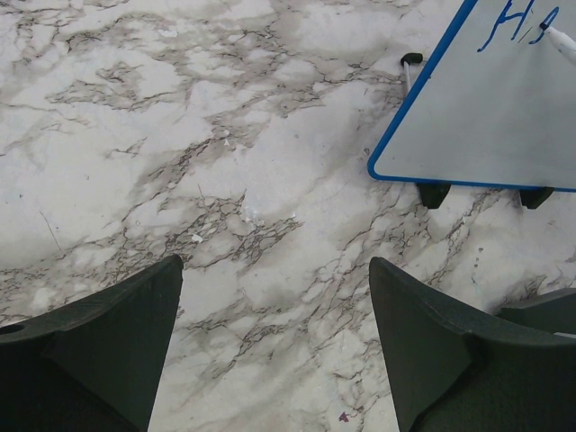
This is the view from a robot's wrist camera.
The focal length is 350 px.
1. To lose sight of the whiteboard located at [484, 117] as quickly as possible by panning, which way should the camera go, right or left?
Left.
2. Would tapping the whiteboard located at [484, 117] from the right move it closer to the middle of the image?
Yes.
